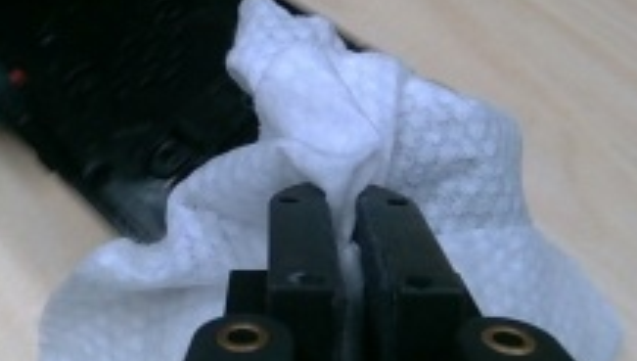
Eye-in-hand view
how far is it the crumpled white wipe at column 471, row 189 to point column 60, row 51
[m] Roughly is fine.
0.10 m

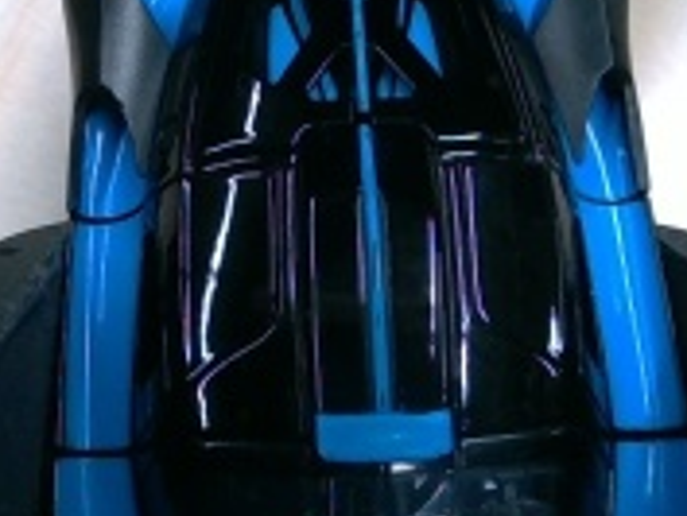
how far is it point column 300, row 91 to point column 673, row 141
[m] Roughly is fine.
0.09 m

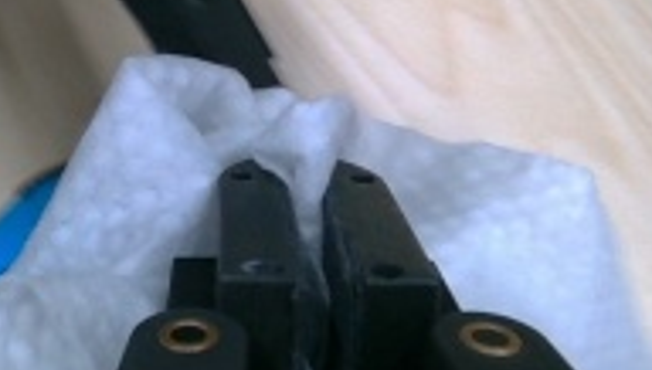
how far is it the white wet wipe at column 500, row 218 to point column 208, row 144
[m] Roughly is fine.
0.04 m

